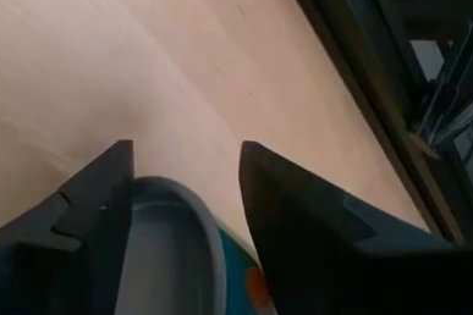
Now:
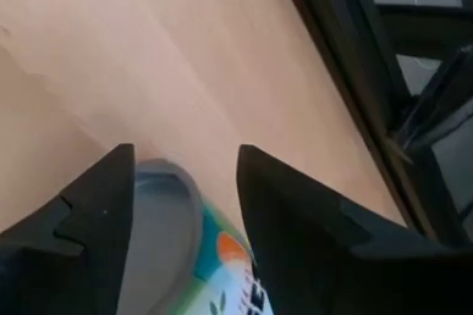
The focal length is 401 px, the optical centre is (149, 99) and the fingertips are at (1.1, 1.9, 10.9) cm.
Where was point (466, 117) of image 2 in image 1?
out of view
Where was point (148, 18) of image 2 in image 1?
[120, 12]
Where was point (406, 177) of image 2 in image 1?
[429, 175]
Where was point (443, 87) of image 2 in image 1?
[460, 67]
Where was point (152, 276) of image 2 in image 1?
out of view
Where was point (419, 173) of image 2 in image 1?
[444, 169]
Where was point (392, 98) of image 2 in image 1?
[409, 85]
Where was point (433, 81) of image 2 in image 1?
[448, 62]
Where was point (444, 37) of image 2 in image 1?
[451, 14]
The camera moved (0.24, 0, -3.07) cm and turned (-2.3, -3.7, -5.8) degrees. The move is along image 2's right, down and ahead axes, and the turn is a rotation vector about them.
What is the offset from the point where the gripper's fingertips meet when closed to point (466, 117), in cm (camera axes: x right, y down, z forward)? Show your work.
Match in image 1: out of view, so can't triangulate
Estimated depth: about 17.3 cm
Right of the camera: about 13.9 cm
Down from the camera: about 0.8 cm
Offset = (right, down, depth) - fingertips = (13.9, 0.8, 17.3) - (1.1, 1.9, 10.9) = (12.8, -1.1, 6.4) cm
Between the fingers? no
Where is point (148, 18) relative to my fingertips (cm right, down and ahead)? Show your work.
Match in image 1: (120, 12)
Lens distortion: small
Without the rotation = (120, 12) rotated by (2.3, 3.7, 5.8) degrees = (156, -6)
Parallax in y = -6 - 18 = -24 px
Pixels from centre = -6 - 99 = -105 px
Depth = (focal length * move down - pixels from centre * move ahead) / parallax = (401 * 0 - (-105) * (-3.07)) / (-24) = (0 - 322.35) / (-24) = -322.35 / (-24) = 13.4 cm
Right of the camera = (x - centre x) * depth / focal length = (148 - 149) * 13.4 / 401 = 0.0 cm
Down from the camera = (y - centre y) * depth / focal length = (18 - 99) * 13.4 / 401 = -2.7 cm
Offset = (right, down, depth) - fingertips = (0.0, -2.7, 13.4) - (1.1, 1.9, 10.9) = (-1.1, -4.6, 2.5) cm
Between the fingers? no
